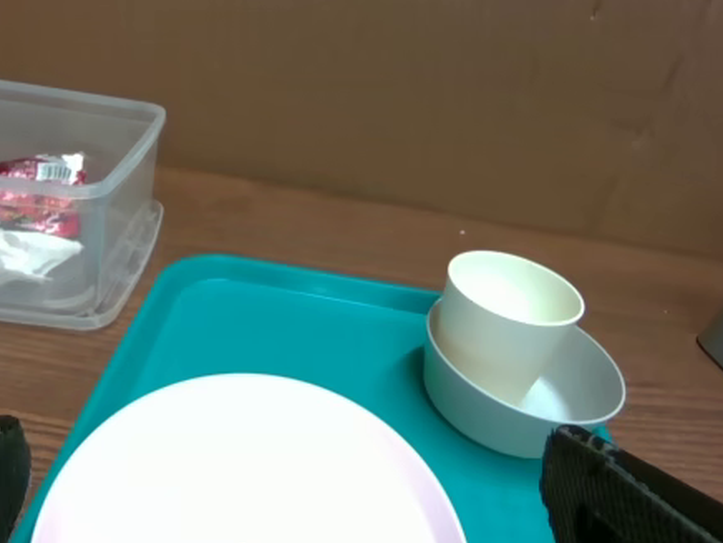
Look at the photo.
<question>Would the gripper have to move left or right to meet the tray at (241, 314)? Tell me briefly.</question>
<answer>Should be left.</answer>
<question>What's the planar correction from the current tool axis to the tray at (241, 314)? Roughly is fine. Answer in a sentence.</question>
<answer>The alignment correction needed for the tray at (241, 314) in the gripper's own frame is 3 cm to the left and 14 cm down.</answer>
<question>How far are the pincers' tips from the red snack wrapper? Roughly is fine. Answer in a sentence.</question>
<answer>The fingertips are 28 cm from the red snack wrapper.</answer>
